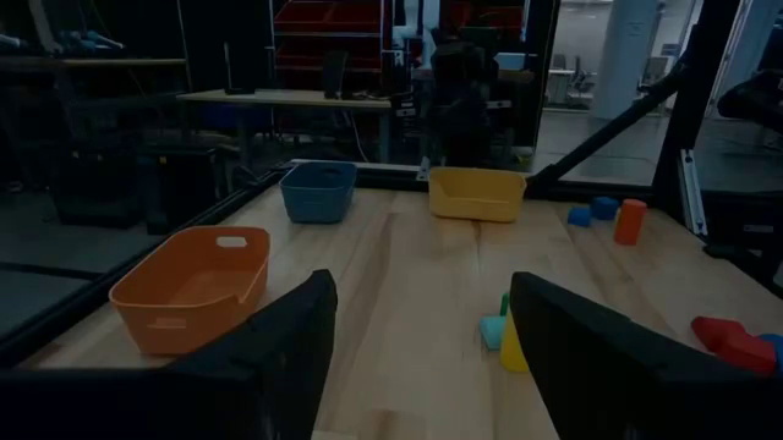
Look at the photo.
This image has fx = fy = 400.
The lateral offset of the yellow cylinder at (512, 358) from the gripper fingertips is 8.6 cm right.
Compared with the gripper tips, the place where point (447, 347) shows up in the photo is lower.
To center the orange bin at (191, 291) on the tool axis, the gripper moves 22.5 cm left and 15.3 cm down.
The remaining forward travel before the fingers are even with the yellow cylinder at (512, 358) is 17.2 cm.
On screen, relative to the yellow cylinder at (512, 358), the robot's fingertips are higher.
